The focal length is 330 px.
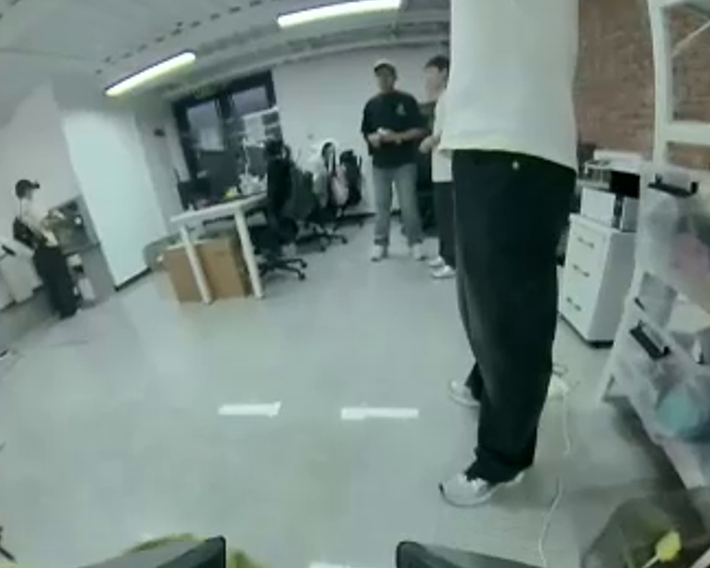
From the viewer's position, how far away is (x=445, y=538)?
701 millimetres

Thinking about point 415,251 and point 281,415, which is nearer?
point 281,415

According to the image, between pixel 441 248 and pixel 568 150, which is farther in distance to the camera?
pixel 441 248

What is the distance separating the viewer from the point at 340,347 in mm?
1720

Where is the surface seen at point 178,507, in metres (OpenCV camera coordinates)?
(-0.575, 0.699, 0.807)

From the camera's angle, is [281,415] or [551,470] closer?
[551,470]

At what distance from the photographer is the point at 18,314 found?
2.846 m

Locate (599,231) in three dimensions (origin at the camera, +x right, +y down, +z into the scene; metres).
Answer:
(1.141, -0.304, 1.451)

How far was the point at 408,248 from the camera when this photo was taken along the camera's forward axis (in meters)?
3.523

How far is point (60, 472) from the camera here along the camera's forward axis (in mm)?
934

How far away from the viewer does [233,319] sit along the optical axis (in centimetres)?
224.4

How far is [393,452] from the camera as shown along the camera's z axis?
1.007 m

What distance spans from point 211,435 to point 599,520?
139.2 cm

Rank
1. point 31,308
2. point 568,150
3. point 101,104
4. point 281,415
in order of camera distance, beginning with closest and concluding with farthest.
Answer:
1. point 568,150
2. point 281,415
3. point 31,308
4. point 101,104

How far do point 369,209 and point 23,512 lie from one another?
5.361 meters

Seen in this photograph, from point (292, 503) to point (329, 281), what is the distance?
2.028 m

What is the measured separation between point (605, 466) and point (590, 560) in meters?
0.407

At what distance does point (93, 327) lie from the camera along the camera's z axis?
2571 millimetres

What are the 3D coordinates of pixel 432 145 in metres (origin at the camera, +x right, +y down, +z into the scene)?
(0.554, -0.996, 2.417)

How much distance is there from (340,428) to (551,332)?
30.95 inches

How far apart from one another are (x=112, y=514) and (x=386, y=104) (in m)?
3.260

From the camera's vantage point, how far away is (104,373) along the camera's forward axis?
1.722m

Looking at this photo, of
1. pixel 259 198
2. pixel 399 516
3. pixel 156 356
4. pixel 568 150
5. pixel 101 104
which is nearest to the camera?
pixel 568 150
